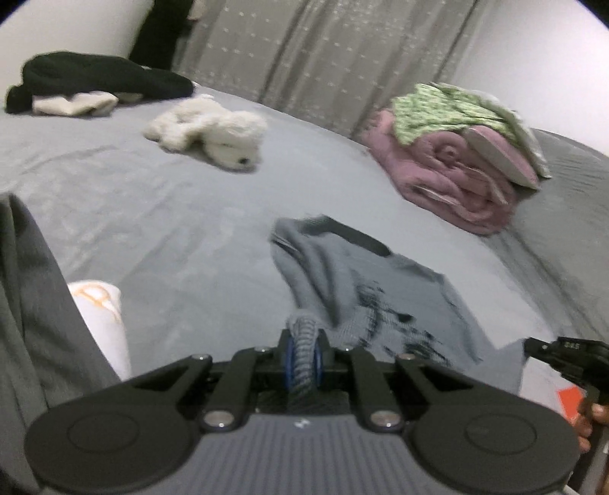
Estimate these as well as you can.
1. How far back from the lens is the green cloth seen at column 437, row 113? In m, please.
0.864 m
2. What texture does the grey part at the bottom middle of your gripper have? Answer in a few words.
Ridged, with fine parallel lines
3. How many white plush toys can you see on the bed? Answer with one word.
One
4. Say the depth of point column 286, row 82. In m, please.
1.920 m
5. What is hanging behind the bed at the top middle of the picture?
It is a grey curtain.
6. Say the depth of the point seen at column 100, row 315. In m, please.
0.157 m
